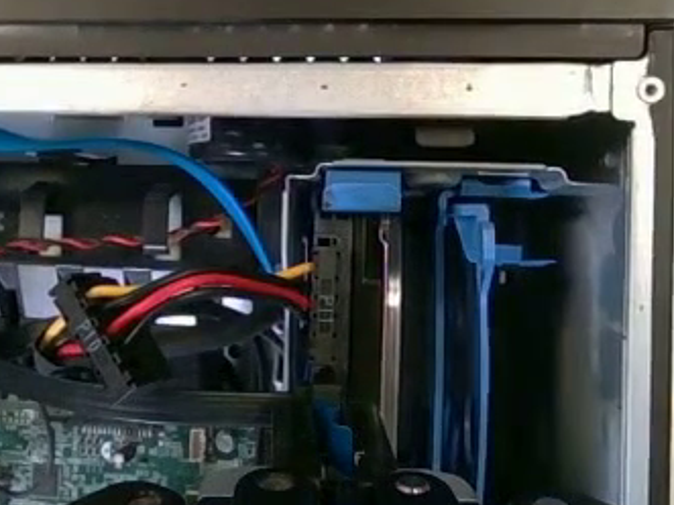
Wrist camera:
Taking depth into account, the surface at <434, 284> and the surface at <628, 296> are 5.4 centimeters apart.
The image puts the surface at <104, 298> at a depth of 14.4 centimeters.
Measured from the camera, the surface at <514, 110> is 15.5 centimeters away.
The surface at <434, 284> is at a depth of 20.3 centimeters.
Weighing the surface at <628, 296> against the surface at <410, 288> for camera distance, the nearer is the surface at <628, 296>.
